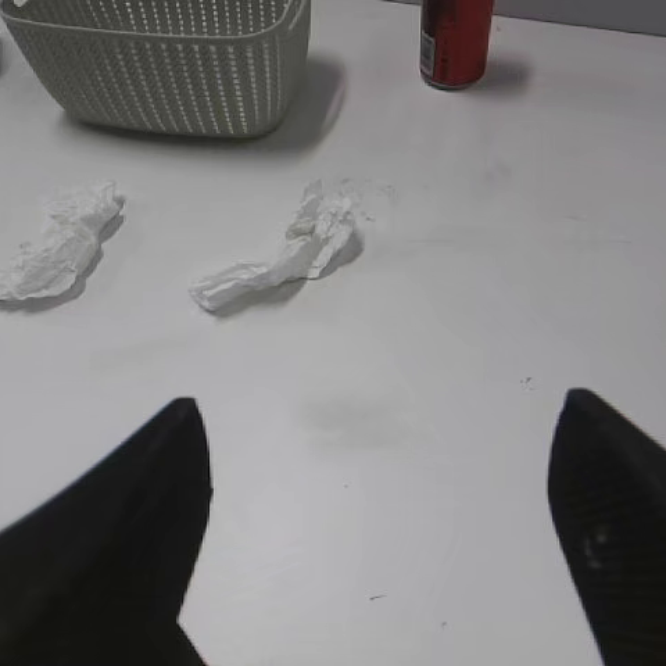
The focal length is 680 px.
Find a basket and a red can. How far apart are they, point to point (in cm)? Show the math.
Basket: at (203, 68), depth ~ 46.4 cm
Red can: at (457, 27), depth ~ 52.6 cm
Gap across the image ~ 18.6 cm
Depth gap = 52.6 - 46.4 = 6.2 cm
Straight-line distance = sqrt(gap across the image**2 + depth gap**2) = sqrt(18.6**2 + 6.2**2) = 19.6 cm
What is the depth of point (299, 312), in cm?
41.7
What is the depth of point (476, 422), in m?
0.37
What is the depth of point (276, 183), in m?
0.49
